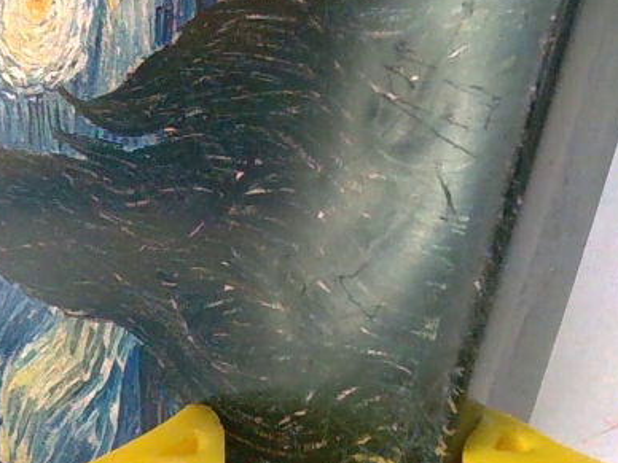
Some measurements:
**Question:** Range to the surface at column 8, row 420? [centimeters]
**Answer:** 11.8

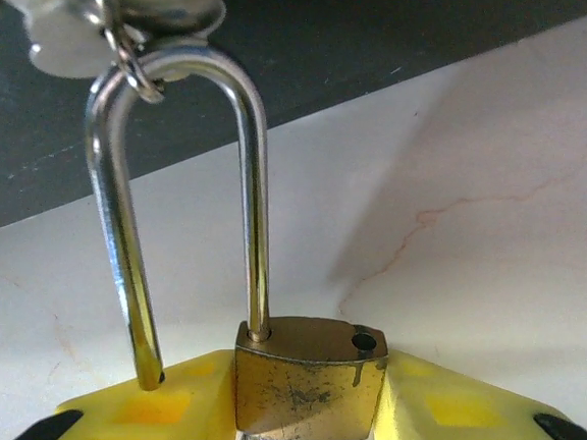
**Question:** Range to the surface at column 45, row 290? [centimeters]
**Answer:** 11.8

